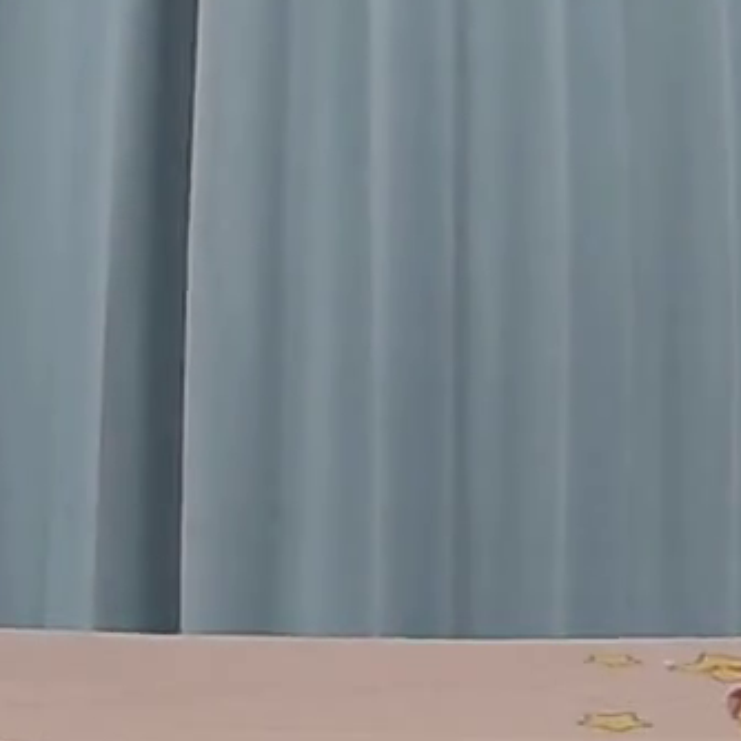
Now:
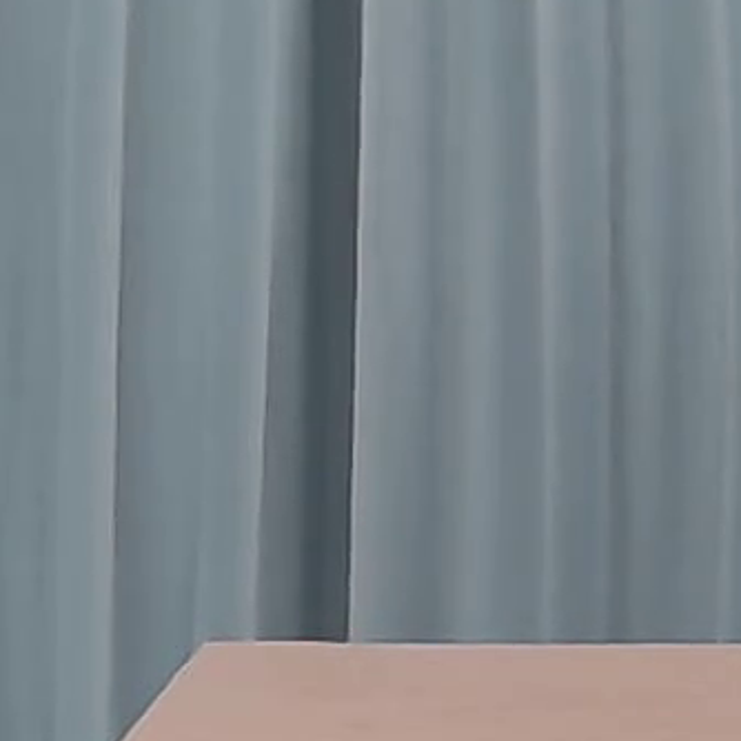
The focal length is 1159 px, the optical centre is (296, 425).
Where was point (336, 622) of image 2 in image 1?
[161, 615]
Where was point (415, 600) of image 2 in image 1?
[248, 594]
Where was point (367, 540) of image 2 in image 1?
[197, 536]
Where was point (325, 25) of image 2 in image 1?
[168, 31]
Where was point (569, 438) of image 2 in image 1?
[402, 435]
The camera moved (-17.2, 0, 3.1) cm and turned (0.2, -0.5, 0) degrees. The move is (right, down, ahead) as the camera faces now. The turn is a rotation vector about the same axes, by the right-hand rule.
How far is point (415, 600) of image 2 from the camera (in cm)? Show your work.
Match in image 1: (248, 594)
Lens distortion: small
Corrected for the turn = (248, 594) rotated by (-0.2, 0.5, 0) degrees = (258, 598)
Shift in x = 258 − 415 = -157 px
Pixels from centre = 258 − 296 = -38 px
Depth = (focal length × move right − pixels from centre × move ahead) ÷ shift = (1159 × (-17.2) − (-38) × 3.1) ÷ (-157) = (-19934.8 − (-117.8)) ÷ (-157) = -19817 ÷ (-157) = 126.2 cm
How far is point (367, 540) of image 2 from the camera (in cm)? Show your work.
Match in image 1: (197, 536)
Lens distortion: small
Corrected for the turn = (197, 536) rotated by (-0.2, 0.5, 0) degrees = (207, 540)
Shift in x = 207 − 367 = -160 px
Pixels from centre = 207 − 296 = -89 px
Depth = (focal length × move right − pixels from centre × move ahead) ÷ shift = (1159 × (-17.2) − (-89) × 3.1) ÷ (-160) = (-19934.8 − (-275.9)) ÷ (-160) = -19658.9 ÷ (-160) = 122.9 cm
